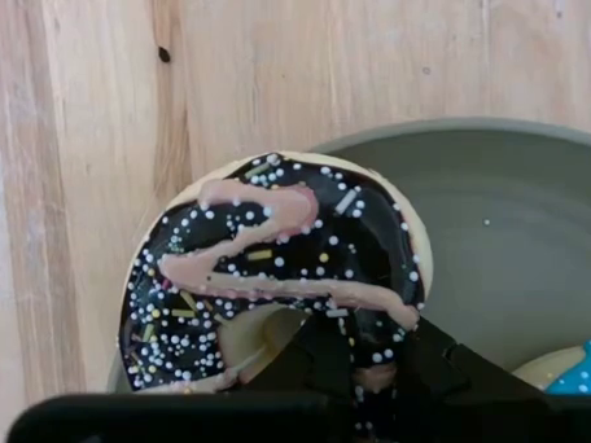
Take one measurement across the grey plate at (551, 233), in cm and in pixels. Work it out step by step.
True size ≈ 6.8 cm
Opposite edges: (527, 360), (535, 125)
Size in the image = √((535 - 527)² + (360 - 125)²) = 235 px
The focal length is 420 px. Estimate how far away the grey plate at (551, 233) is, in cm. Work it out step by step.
Depth = focal length · true size / size in the image = 420 · 6.8 / 235 = 12.2 cm
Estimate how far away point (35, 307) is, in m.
0.15
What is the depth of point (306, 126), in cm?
12.6
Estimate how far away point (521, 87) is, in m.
0.12
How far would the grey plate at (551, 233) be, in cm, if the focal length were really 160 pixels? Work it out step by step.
Depth = focal length · true size / size in the image = 160 · 6.8 / 235 = 4.6 cm
